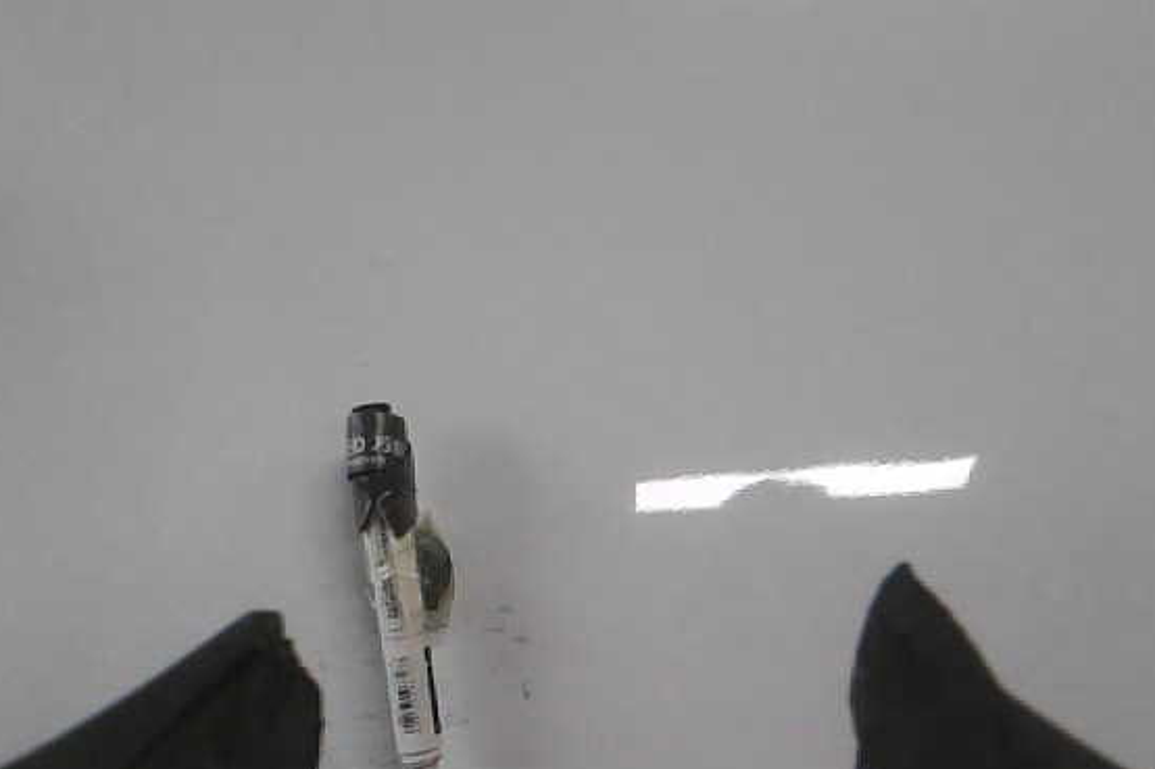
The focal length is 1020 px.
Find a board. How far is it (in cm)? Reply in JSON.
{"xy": [753, 251], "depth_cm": 36.6}
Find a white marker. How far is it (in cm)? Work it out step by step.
Pixel: (401, 605)
Edges: (378, 402), (441, 751)
Apparent size = sqrt((441 - 378)**2 + (751 - 402)**2) = 355 px
Physical size ~ 11.4 cm
Distance = focal length * physical size / apparent size = 1020 * 11.4 / 355 = 32.8 cm
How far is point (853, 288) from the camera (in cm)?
36.6
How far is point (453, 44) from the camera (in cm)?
36.7
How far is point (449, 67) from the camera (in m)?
0.367
